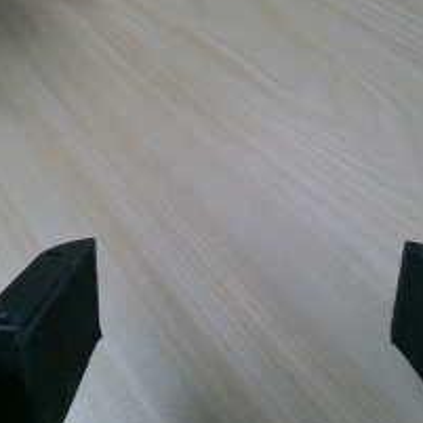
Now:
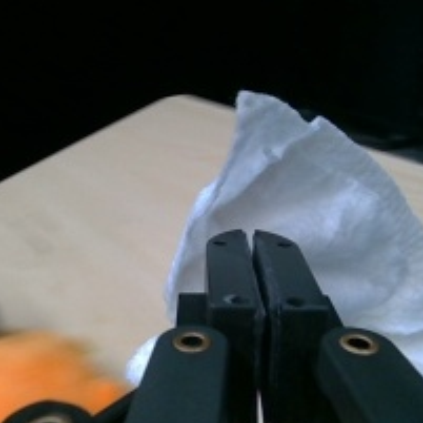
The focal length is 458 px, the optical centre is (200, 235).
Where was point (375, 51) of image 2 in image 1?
out of view
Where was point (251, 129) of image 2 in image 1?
out of view
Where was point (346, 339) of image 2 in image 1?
on the gripper
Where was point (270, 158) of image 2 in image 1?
out of view
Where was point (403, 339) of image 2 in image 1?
out of view
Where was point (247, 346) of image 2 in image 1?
on the gripper
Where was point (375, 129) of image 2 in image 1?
out of view
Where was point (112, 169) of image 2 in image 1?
out of view
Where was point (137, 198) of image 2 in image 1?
out of view
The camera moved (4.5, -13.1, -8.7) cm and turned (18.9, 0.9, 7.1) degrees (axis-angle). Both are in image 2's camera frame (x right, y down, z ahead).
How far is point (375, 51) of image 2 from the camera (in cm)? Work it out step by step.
Match in image 1: out of view, so can't triangulate
Estimated depth: about 150.1 cm
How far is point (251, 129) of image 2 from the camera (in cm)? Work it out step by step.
Match in image 1: out of view, so can't triangulate
Estimated depth: about 12.4 cm
